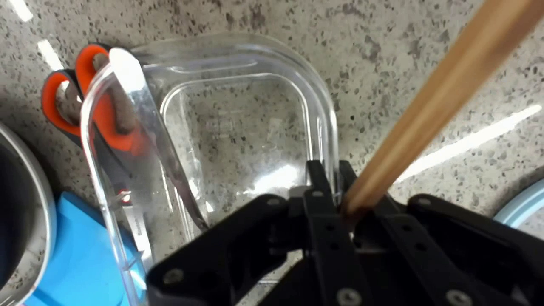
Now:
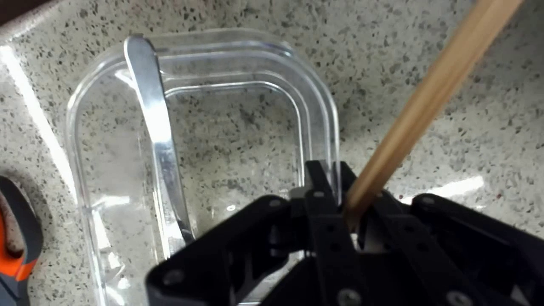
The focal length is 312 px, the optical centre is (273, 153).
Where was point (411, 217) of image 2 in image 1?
on the gripper
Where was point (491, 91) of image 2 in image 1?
out of view
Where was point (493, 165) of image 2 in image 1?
out of view
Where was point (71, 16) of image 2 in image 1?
out of view
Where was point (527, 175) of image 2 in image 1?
out of view
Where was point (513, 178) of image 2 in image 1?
out of view
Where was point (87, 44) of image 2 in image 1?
out of view
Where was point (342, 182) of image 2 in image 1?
on the gripper
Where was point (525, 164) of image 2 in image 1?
out of view
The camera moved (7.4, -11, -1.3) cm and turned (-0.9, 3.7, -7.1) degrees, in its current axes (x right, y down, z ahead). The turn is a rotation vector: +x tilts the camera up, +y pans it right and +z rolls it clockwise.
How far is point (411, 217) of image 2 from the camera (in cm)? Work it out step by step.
In image 1: it moves with the camera, so can't triangulate
Depth by eye ≈ 10.5 cm
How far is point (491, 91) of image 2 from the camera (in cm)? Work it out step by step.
In image 1: out of view, so can't triangulate
Depth by eye ≈ 18.8 cm
